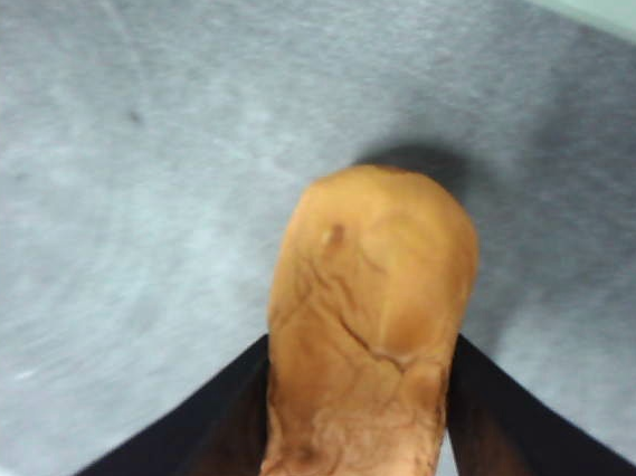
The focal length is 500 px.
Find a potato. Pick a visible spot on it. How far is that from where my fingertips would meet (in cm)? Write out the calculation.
Where the fingertips would meet: pixel (358, 349), depth ≈ 12.3 cm
Potato: pixel (371, 331), depth ≈ 9.9 cm
Forward = object depth − fingertip depth = 9.9 − 12.3 = -2.4 cm
Right of the fingertips ≈ 0.2 cm
Down from the fingertips ≈ -0.9 cm
Distance = √(forward² + right² + down²) = √((-2.4)² + 0.2² + (-0.9)²) = 2.6 cm
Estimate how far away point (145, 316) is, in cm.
16.4
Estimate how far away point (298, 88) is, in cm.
14.5
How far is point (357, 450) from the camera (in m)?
0.102
